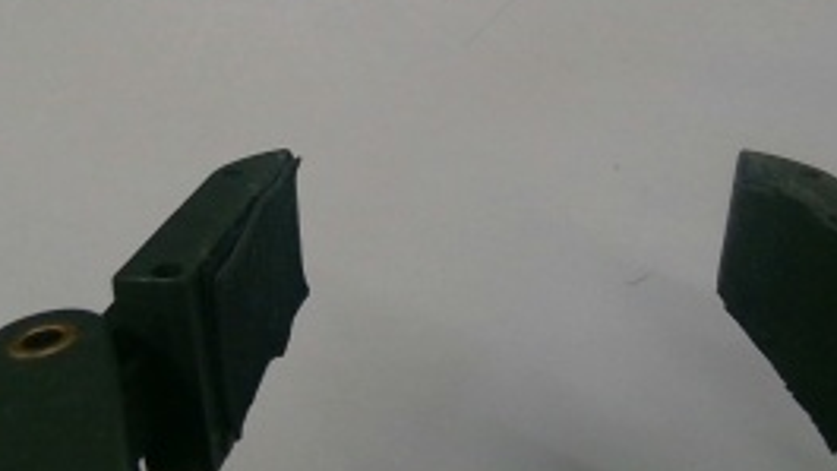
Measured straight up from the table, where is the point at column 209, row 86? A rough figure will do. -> Approx. 0cm
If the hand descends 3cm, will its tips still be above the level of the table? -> Yes
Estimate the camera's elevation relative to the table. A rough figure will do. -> Approx. 13cm
